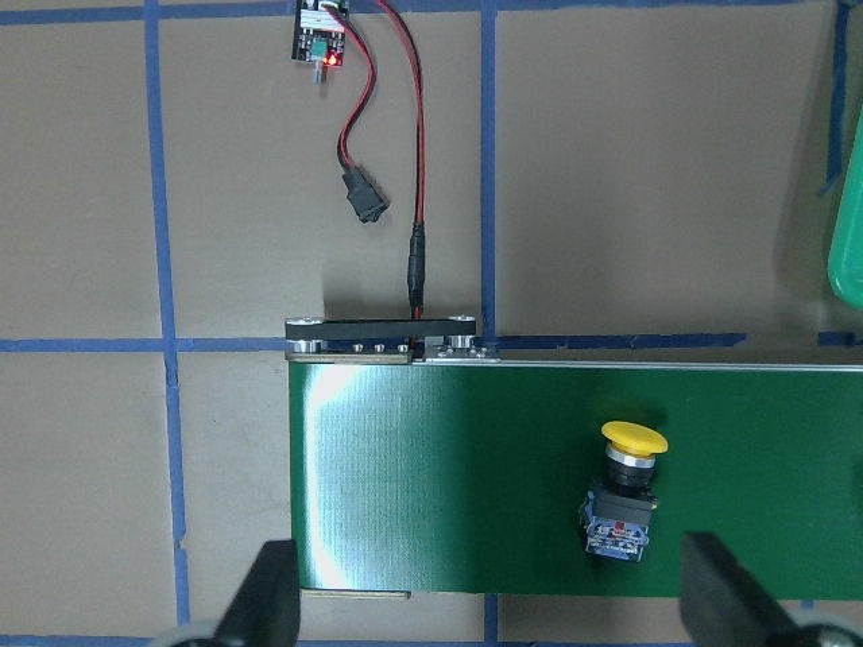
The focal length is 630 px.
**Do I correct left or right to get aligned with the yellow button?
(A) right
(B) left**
A

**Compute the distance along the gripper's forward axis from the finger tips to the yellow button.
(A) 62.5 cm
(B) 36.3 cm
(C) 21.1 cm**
C

